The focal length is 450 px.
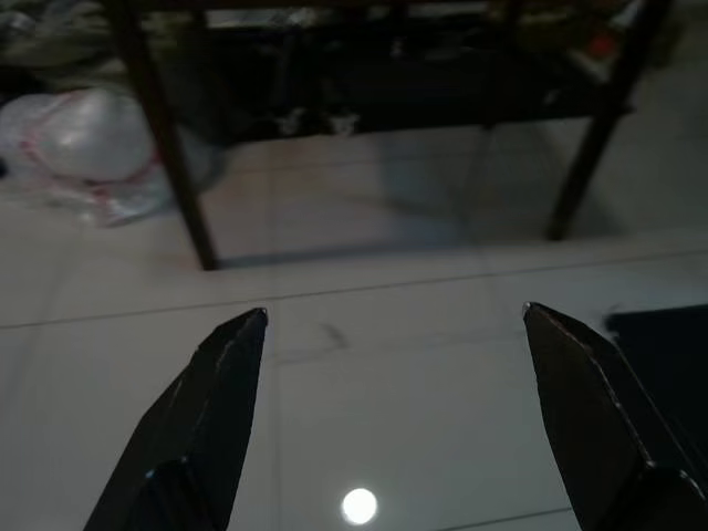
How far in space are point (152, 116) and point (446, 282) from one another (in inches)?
27.73

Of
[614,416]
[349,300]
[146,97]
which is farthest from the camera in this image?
[349,300]

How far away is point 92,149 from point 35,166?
0.598 feet

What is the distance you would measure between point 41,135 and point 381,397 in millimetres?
993

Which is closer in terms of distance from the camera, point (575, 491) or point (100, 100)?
point (575, 491)

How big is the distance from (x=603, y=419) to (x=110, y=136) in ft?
4.054

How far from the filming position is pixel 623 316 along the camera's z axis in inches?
39.68

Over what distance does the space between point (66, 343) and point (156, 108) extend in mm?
515

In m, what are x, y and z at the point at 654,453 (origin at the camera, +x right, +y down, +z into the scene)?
(0.043, 0.027, 0.065)

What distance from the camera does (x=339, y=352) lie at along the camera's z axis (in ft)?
3.050

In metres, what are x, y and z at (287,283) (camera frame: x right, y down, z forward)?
(-0.166, 0.047, 1.052)

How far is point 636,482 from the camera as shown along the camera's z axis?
67mm

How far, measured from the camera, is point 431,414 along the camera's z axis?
0.853 meters

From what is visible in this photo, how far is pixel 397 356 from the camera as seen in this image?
0.927 metres

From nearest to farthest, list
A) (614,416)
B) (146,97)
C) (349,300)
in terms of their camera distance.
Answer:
(614,416) → (146,97) → (349,300)

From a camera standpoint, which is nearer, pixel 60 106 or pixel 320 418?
pixel 320 418

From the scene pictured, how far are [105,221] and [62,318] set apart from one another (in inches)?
11.92

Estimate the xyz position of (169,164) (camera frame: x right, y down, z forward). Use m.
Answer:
(-0.362, -0.190, 0.867)

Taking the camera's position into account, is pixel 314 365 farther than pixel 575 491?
Yes

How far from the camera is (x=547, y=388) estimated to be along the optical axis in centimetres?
9.9

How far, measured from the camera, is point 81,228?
116.4cm

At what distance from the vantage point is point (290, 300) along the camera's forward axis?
1.018 meters

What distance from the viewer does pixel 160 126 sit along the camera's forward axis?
0.823 m
